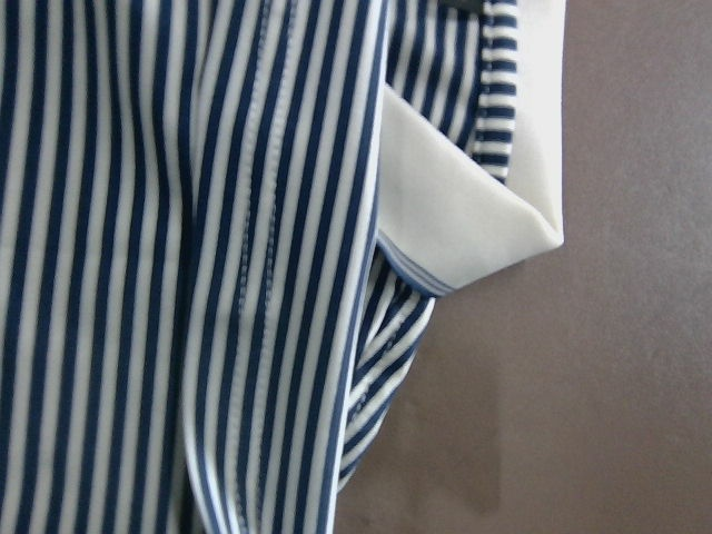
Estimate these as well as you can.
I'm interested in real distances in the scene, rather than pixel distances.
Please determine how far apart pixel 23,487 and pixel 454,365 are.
Roughly 11.8 cm.
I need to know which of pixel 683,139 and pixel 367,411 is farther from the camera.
Pixel 683,139.
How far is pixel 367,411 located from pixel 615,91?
Roughly 13.2 cm.
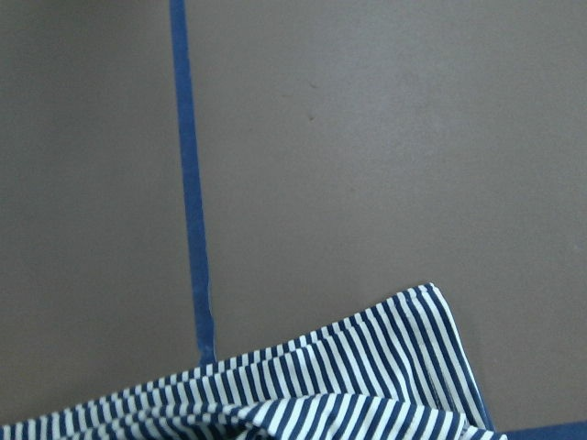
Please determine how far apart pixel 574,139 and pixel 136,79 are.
Roughly 26.2 cm.
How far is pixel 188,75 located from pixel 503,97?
Roughly 19.0 cm.
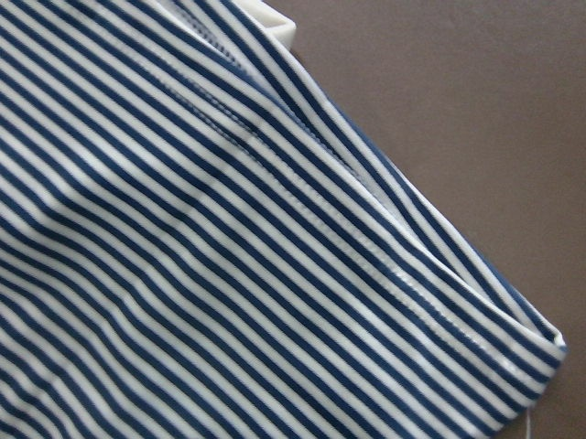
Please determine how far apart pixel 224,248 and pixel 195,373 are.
Roughly 4.4 cm.
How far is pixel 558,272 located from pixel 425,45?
Roughly 9.5 cm.
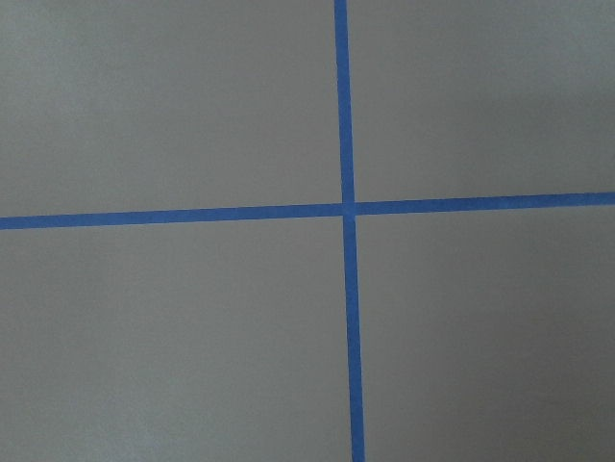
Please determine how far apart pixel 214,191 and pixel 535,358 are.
Roughly 28.2 cm.
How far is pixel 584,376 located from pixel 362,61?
Roughly 29.9 cm.
